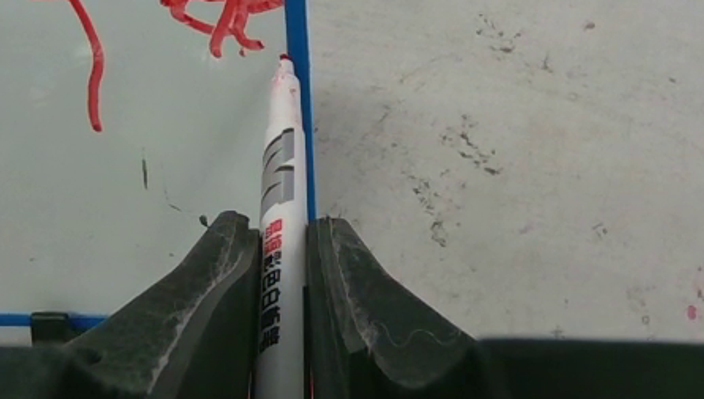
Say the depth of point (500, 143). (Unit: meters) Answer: around 0.300 meters
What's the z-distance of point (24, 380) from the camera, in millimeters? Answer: around 30 millimeters
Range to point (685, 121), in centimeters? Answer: around 30.4 centimeters
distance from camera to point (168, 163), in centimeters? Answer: around 21.8 centimeters
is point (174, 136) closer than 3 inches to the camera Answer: no
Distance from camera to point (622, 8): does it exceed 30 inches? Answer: no
